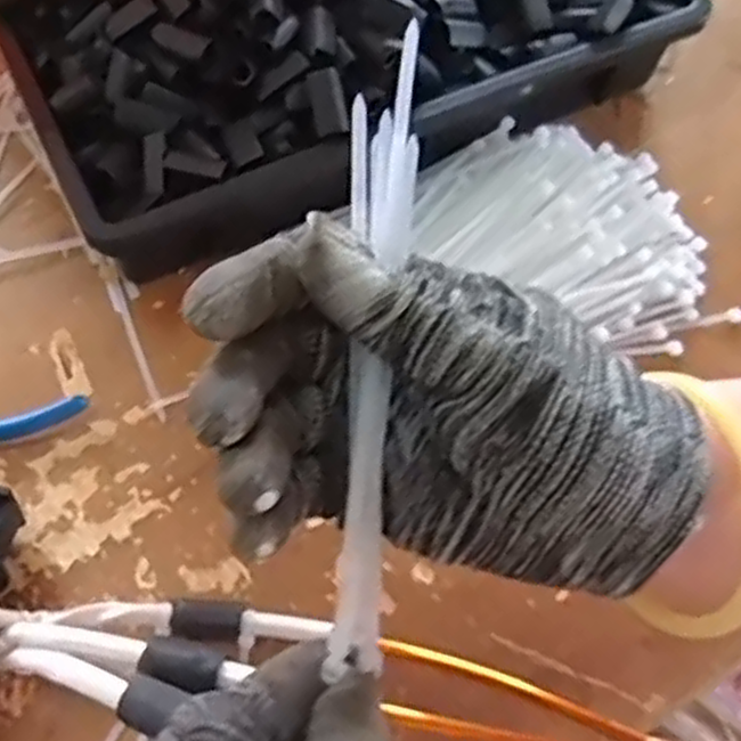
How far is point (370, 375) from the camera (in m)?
0.234
